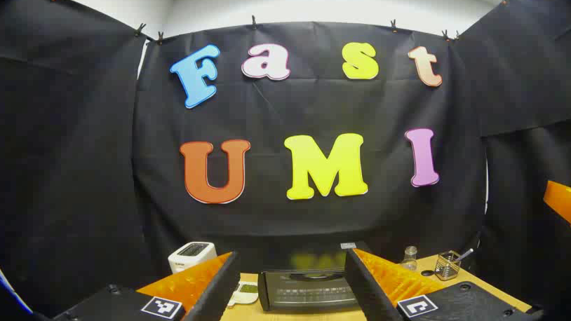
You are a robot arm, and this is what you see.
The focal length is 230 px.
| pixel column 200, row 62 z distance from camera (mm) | 941 |
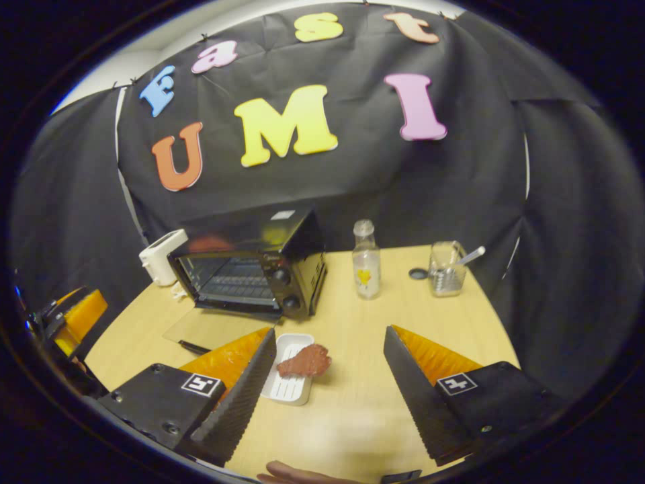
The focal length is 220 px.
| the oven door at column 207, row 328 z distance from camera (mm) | 436 |
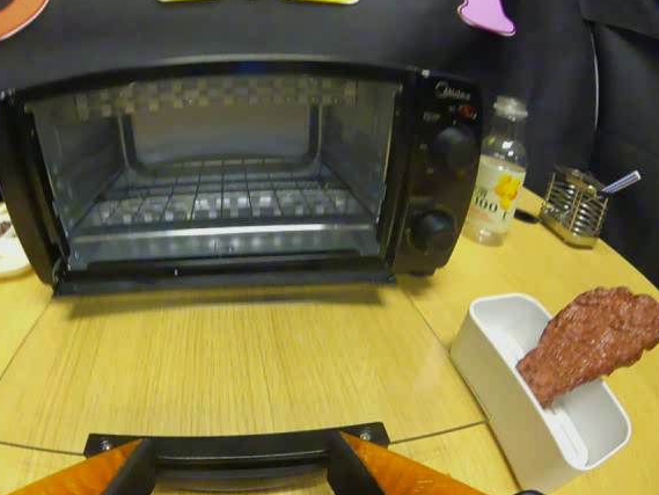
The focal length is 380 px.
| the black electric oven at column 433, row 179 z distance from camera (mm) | 246 |
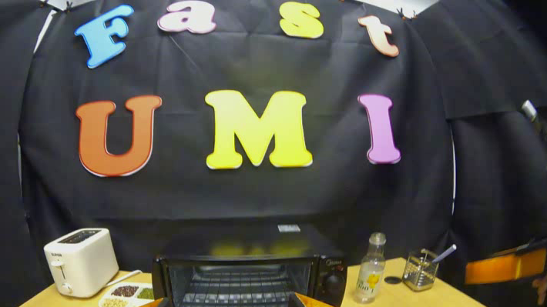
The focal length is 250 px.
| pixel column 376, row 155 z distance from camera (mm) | 800 |
